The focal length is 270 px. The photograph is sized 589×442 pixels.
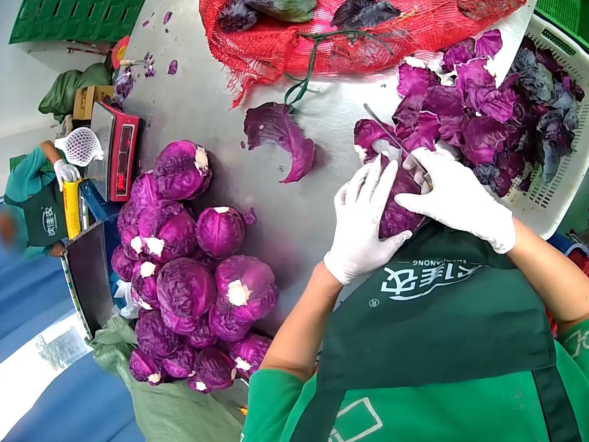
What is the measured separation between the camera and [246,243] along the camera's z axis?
581 mm

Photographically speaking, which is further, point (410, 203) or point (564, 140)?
point (564, 140)

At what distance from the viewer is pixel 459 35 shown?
0.815 feet

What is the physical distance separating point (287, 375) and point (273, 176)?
0.356m

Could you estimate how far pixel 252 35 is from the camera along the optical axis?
359 millimetres

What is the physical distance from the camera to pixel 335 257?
13.37 inches

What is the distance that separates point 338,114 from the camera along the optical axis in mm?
420

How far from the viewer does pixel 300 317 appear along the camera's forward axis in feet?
1.134

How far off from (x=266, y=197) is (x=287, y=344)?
0.291 meters

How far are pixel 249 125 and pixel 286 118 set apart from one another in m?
0.068

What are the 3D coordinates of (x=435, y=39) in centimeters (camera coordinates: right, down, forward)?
(18.5, -25.7, 26.5)

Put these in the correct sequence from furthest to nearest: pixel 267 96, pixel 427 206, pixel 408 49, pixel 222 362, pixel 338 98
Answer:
pixel 222 362 > pixel 267 96 > pixel 338 98 > pixel 408 49 > pixel 427 206

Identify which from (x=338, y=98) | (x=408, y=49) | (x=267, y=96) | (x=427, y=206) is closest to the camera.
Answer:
(x=427, y=206)

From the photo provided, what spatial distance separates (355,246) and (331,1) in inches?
16.32

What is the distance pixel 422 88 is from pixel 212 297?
49.5cm

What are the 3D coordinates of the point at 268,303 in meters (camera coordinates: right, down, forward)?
(-0.052, 0.156, 0.490)

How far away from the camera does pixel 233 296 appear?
1.529ft

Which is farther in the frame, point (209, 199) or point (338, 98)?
point (209, 199)

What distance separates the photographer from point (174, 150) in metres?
0.477

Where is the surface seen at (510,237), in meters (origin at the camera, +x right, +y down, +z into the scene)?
(0.216, 0.017, 0.201)

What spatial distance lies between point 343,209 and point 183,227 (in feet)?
1.068

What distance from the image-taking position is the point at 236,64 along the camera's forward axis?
407 mm

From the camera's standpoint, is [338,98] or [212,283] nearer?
[338,98]
